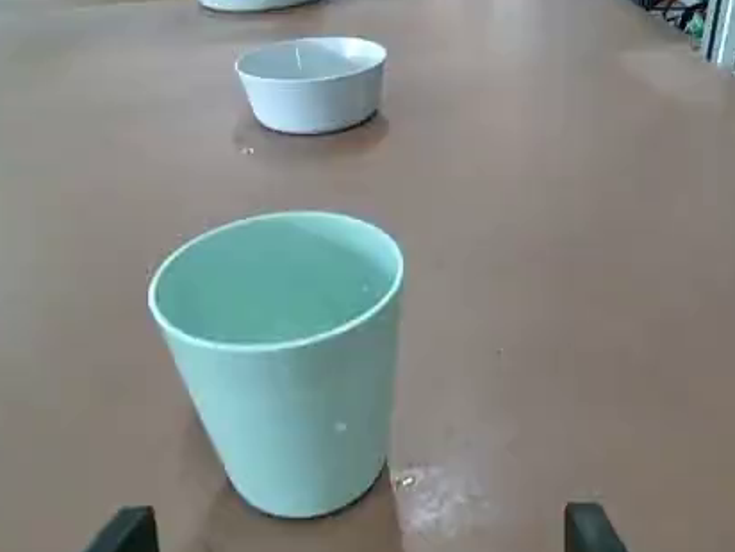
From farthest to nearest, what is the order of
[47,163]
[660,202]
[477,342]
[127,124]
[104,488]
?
[127,124]
[47,163]
[660,202]
[477,342]
[104,488]

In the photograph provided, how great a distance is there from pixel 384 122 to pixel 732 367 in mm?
339

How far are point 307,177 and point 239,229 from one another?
23.1 cm

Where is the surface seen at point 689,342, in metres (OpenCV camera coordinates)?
(0.142, 0.029, 0.295)

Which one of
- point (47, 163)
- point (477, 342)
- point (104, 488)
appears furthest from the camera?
point (47, 163)

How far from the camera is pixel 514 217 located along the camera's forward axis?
402 mm

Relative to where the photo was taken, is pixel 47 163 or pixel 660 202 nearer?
pixel 660 202

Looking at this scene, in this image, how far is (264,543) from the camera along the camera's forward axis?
0.752 ft

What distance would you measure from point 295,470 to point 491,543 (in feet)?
0.221

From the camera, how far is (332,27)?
0.819 metres

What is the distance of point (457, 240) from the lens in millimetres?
384

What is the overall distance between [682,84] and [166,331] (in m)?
0.537

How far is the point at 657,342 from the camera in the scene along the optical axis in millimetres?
297

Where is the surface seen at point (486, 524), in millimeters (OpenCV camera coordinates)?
(40, 82, 228)

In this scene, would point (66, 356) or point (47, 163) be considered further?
point (47, 163)

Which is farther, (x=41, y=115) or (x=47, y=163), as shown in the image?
(x=41, y=115)

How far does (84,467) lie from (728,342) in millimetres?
268

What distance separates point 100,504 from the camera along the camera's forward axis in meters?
0.248

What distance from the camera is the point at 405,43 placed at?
2.423 ft

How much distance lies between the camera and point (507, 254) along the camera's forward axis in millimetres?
368

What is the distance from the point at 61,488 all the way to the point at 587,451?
0.191 metres

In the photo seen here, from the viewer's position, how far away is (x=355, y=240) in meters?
0.237

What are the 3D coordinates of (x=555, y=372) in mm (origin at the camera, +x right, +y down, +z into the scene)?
(79, 40, 287)
